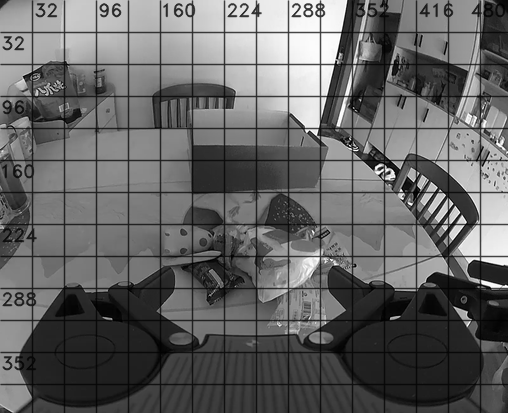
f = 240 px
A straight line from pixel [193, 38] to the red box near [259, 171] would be forty inches long.
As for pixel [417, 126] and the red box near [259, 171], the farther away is pixel [417, 126].
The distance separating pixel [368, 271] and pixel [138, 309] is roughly fifteen inches.
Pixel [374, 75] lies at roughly ninety-five inches from the camera.
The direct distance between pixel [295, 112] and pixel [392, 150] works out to fifty-eight inches.
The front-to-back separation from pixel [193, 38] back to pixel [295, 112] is seventeen inches.
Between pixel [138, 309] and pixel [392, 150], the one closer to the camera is pixel [138, 309].
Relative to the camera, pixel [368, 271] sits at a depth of fifteen inches.
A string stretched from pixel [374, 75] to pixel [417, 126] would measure forty-four inches.
